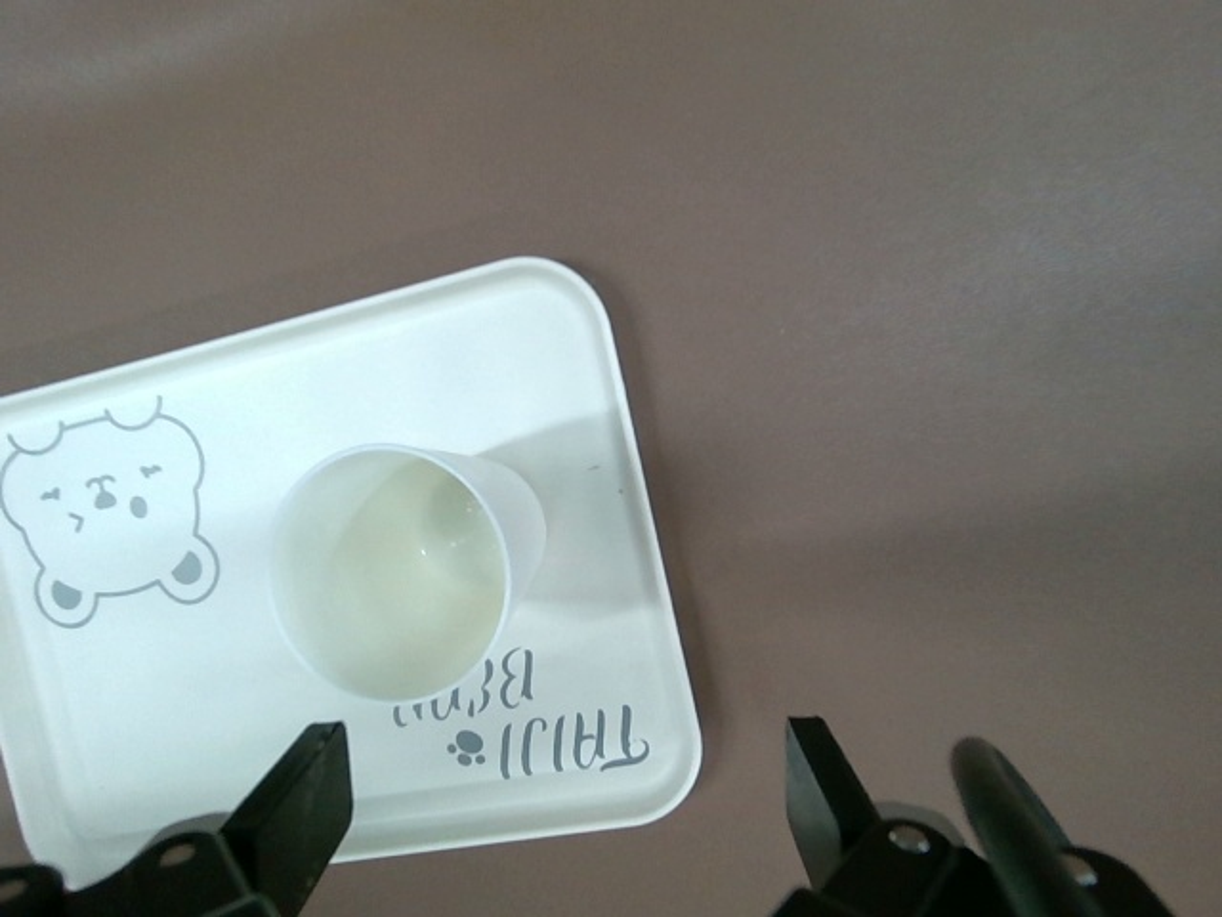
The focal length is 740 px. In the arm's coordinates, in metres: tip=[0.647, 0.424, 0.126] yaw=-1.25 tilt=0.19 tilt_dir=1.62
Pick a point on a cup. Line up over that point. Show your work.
Cup: pixel (405, 549)
Spot straight below the gripper: (643, 594)
Gap right in the picture ≈ -0.092 m
Gap up in the picture ≈ 0.018 m
Picture right, in the arm's axes = (cos(yaw), sin(yaw)) = (cos(-1.25), sin(-1.25)) = (0.315, -0.949)
Picture up, in the arm's axes = (-sin(yaw), cos(yaw)) = (0.949, 0.315)
Move = gap right × picture right + gap up × picture up = -0.092 × (0.315, -0.949) + 0.018 × (0.949, 0.315) = (-0.012, 0.093) m
New position = tip + move = (0.647, 0.424) + (-0.012, 0.093) = (0.635, 0.517) m
Length of the move = √((-0.012)² + 0.093²) = 0.094 m
Lined up before the move (within 0.02 m)? 0.094 ≥ 0.02, so no
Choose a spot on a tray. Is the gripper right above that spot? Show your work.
Tray: pixel (155, 688)
Spot straight below the gripper: (643, 594)
Gap right in the picture ≈ -0.220 m
Gap up in the picture ≈ -0.049 m
Picture right, in the arm's axes = (cos(yaw), sin(yaw)) = (cos(-1.25), sin(-1.25)) = (0.315, -0.949)
Picture up, in the arm's axes = (-sin(yaw), cos(yaw)) = (0.949, 0.315)
Move = gap right × picture right + gap up × picture up = -0.220 × (0.315, -0.949) + (-0.049) × (0.949, 0.315) = (-0.116, 0.193) m
New position = tip + move = (0.647, 0.424) + (-0.116, 0.193) = (0.531, 0.617) m
Length of the move = √((-0.116)² + 0.193²) = 0.225 m
Lined up (within 0.02 m)? 0.225 ≥ 0.02, so no
